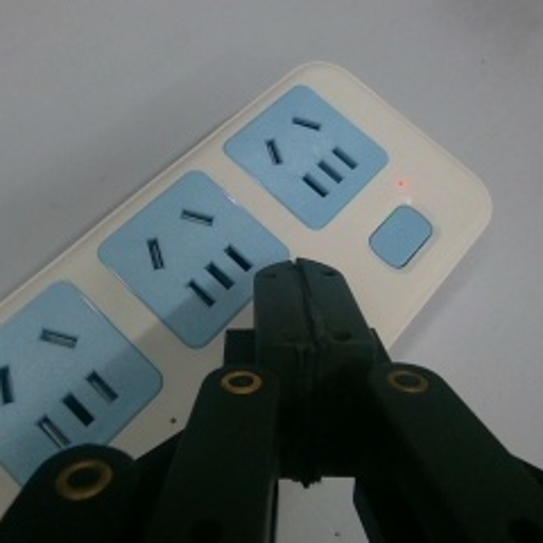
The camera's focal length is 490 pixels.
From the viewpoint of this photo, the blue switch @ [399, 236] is 5.0in away.
